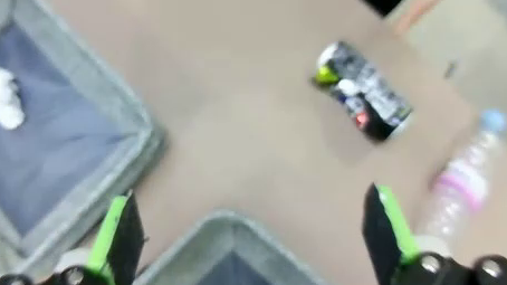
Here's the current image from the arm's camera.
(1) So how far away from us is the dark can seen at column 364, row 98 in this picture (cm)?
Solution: 39.8 centimetres
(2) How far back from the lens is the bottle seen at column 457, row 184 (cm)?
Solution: 36.5 centimetres
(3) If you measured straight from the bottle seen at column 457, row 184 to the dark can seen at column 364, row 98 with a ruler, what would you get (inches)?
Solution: 5.3 inches
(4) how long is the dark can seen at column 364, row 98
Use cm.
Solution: 10.8 centimetres
